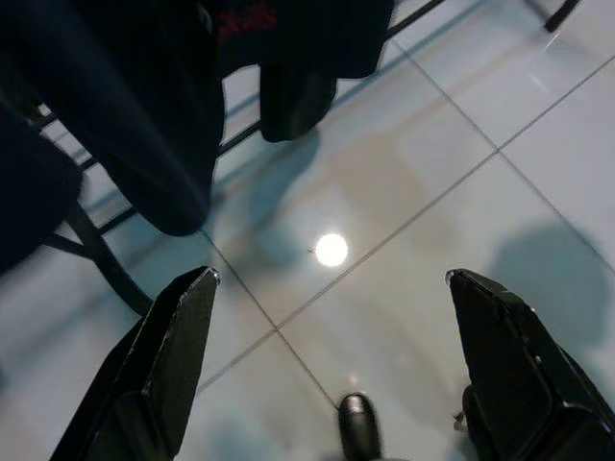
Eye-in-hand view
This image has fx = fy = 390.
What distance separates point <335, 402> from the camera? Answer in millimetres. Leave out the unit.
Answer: 679
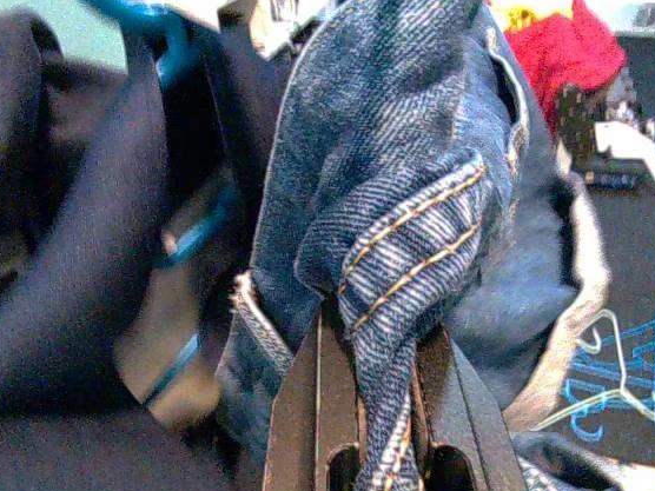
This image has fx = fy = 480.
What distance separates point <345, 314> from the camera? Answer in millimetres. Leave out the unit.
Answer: 75
